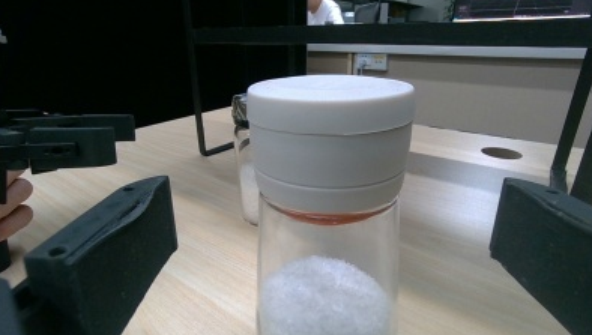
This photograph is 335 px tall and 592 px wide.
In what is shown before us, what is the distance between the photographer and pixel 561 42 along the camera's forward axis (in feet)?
0.65

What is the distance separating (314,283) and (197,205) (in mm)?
242

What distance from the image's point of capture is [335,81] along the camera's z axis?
0.385 ft

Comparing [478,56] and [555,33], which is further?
[478,56]

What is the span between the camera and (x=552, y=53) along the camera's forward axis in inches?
52.20

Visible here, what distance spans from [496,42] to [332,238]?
7.88 inches

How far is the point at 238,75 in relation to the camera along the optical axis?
1.72 m

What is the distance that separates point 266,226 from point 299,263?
0.02m

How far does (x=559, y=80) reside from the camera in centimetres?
134.8

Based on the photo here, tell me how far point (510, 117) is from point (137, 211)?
1772 mm

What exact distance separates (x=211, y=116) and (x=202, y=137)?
8.54 inches

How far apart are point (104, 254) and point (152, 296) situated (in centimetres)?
18.8

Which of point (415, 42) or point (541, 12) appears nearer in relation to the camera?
point (415, 42)

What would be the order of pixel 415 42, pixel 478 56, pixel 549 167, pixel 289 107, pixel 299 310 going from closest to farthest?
1. pixel 289 107
2. pixel 299 310
3. pixel 415 42
4. pixel 549 167
5. pixel 478 56

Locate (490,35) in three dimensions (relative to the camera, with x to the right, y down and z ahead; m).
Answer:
(0.134, -0.091, 0.220)

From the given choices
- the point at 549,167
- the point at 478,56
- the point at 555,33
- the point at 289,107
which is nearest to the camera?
the point at 289,107

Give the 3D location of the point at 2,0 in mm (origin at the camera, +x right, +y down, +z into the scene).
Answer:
(-857, -488, 961)

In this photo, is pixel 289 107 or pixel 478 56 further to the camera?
pixel 478 56

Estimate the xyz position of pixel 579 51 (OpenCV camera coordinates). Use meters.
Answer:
(1.141, -0.467, 1.283)

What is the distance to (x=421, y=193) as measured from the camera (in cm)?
35.4

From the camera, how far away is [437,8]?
524.1 cm

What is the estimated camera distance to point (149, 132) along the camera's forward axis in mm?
568

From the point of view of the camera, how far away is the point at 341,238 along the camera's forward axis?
11.0 centimetres
